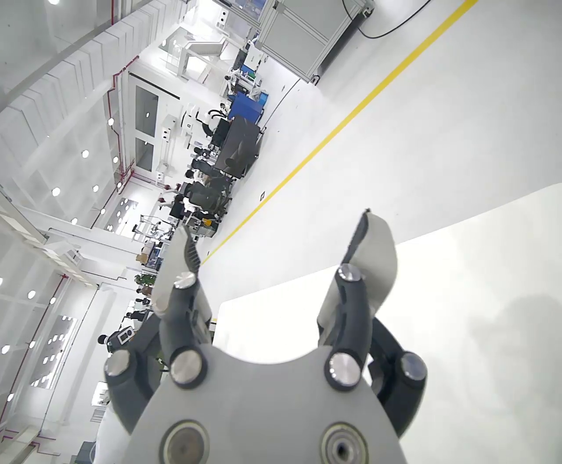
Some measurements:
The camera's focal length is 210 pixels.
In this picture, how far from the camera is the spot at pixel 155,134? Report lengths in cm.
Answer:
582.4 centimetres
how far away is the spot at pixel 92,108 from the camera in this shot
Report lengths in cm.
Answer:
431.4 centimetres
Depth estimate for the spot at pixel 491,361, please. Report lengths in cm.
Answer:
17.2 centimetres
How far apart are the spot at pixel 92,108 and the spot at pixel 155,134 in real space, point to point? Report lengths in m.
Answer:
1.631 metres
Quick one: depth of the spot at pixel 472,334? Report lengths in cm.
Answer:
19.4 centimetres
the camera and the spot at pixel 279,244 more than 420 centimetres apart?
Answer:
no
